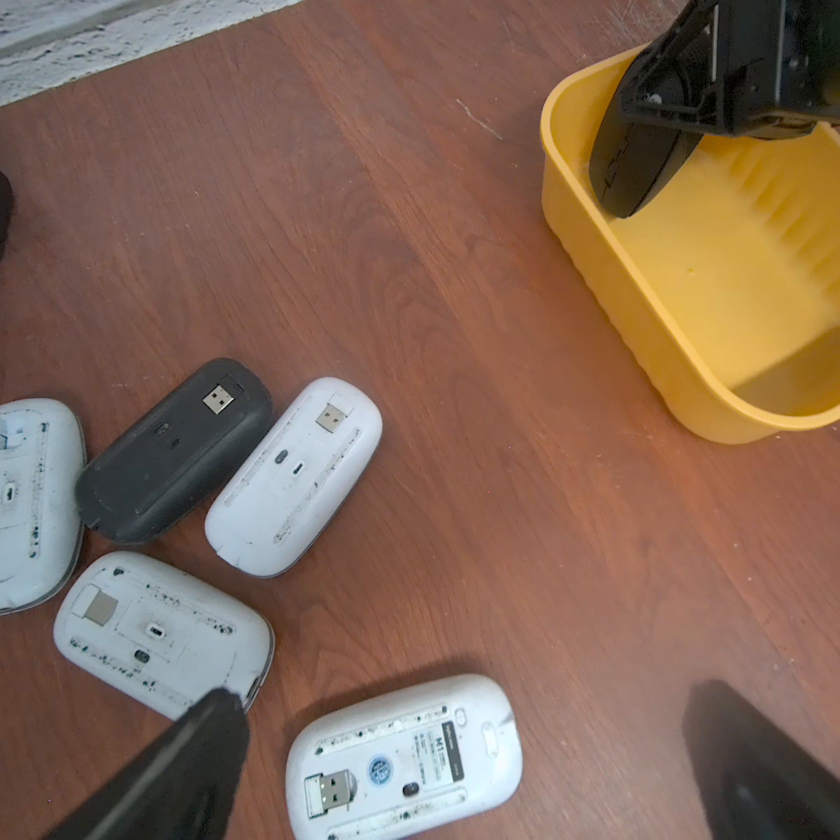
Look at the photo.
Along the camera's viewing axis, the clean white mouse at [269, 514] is 0.250 m out.
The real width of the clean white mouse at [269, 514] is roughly 0.054 m.
